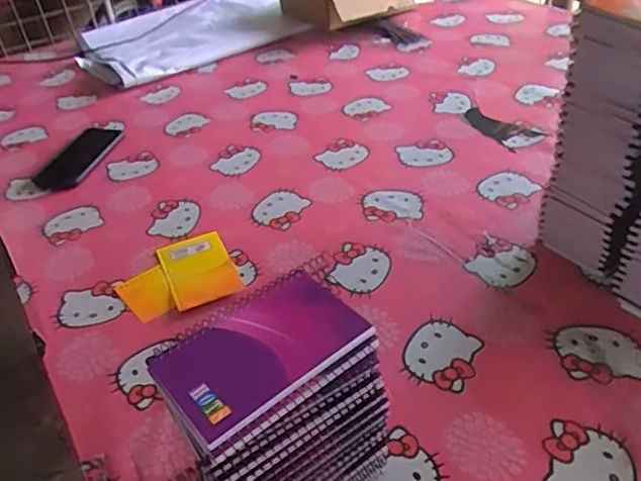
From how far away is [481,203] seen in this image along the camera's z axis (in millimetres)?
781

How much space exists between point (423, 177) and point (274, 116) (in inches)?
12.01

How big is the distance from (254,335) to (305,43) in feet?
3.237

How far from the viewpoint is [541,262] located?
68.2 cm

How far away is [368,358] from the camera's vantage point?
392 millimetres

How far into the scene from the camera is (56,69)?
4.129ft

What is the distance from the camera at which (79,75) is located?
48.32 inches

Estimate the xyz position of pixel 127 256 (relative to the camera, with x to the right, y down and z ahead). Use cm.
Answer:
(-24.6, 2.0, 74.4)

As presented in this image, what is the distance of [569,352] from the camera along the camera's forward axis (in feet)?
1.900

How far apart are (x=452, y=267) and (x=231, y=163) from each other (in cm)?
39.5

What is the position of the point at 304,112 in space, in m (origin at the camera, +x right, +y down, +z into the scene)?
(-0.028, -0.225, 1.022)

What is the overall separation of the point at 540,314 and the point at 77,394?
48.5 cm

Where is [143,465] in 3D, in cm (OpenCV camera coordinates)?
(-15.8, 20.1, 51.9)

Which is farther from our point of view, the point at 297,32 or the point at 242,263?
the point at 297,32

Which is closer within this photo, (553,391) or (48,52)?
(553,391)

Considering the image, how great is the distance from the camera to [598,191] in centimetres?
61.1

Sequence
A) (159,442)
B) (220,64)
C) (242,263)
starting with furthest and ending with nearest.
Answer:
(220,64)
(242,263)
(159,442)

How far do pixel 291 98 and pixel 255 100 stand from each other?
67 millimetres

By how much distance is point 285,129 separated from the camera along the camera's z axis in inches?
38.64

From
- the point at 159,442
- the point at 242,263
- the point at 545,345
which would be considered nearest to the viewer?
the point at 159,442

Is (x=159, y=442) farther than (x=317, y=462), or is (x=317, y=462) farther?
(x=159, y=442)

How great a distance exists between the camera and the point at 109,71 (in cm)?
118.4

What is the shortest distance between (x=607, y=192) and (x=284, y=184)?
1.390 feet
